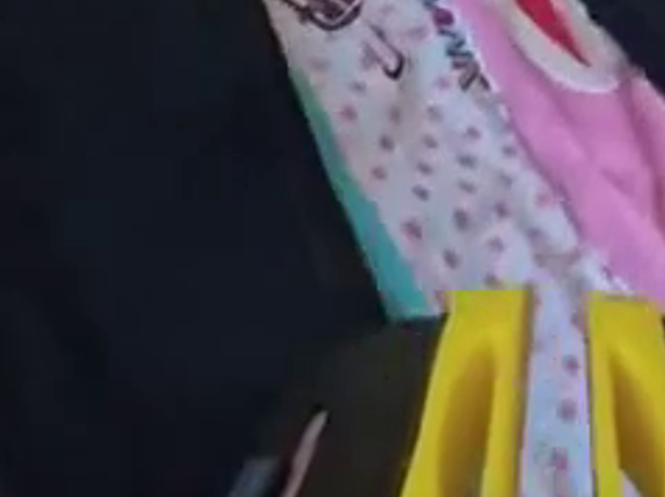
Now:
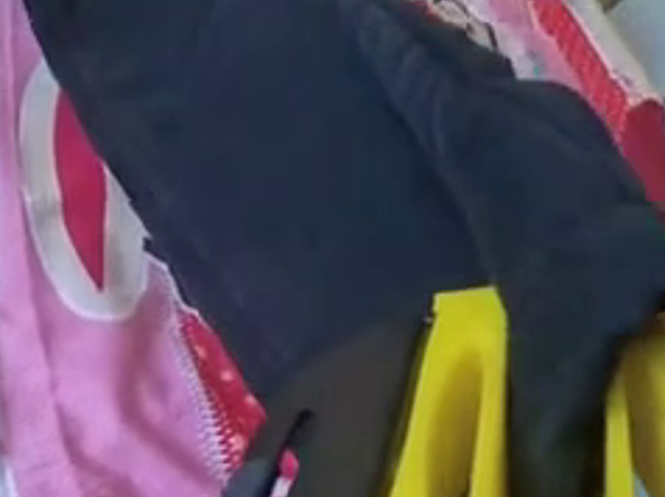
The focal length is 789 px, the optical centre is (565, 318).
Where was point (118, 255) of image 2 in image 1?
[578, 30]
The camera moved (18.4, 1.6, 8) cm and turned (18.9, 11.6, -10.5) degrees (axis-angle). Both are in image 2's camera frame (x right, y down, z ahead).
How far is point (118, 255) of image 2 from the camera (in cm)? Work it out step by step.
In image 1: (578, 30)
Lens distortion: too large to triangulate
Depth ≈ 40.9 cm
